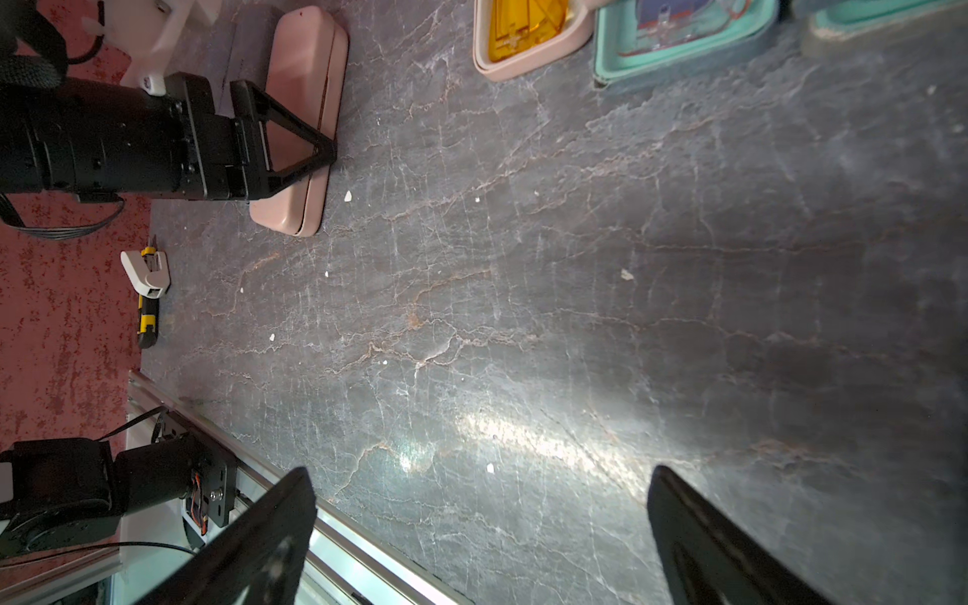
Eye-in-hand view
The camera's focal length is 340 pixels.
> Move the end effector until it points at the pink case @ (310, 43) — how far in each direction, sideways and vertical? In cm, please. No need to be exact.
13 cm left, 13 cm up.
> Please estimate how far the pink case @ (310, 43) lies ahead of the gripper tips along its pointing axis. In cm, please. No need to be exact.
25 cm.
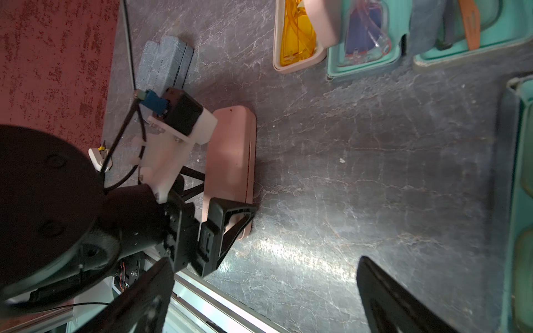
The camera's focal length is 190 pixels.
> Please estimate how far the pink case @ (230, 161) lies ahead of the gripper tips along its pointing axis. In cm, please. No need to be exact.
16 cm.
